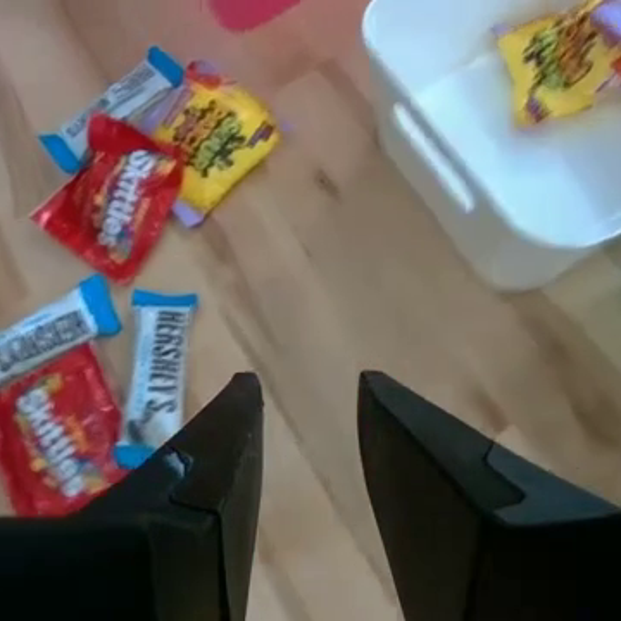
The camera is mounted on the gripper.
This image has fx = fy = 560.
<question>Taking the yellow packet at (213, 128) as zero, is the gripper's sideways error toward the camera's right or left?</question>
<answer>Right.</answer>
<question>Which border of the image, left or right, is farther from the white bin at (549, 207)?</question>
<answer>Left.</answer>
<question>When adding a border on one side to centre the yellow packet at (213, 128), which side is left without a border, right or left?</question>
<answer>Right.</answer>
